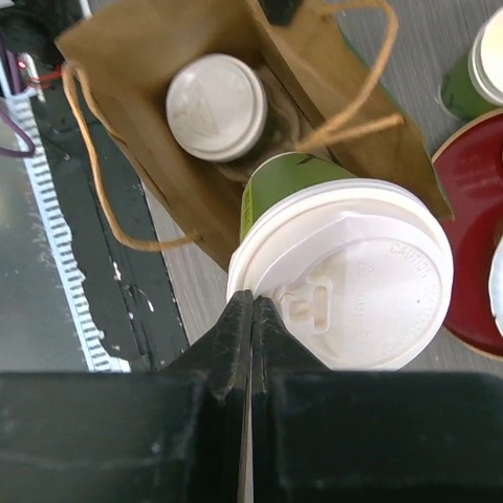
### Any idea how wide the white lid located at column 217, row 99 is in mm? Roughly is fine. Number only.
85

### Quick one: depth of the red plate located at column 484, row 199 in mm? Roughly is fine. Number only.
492

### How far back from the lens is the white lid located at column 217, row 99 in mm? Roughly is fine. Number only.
346

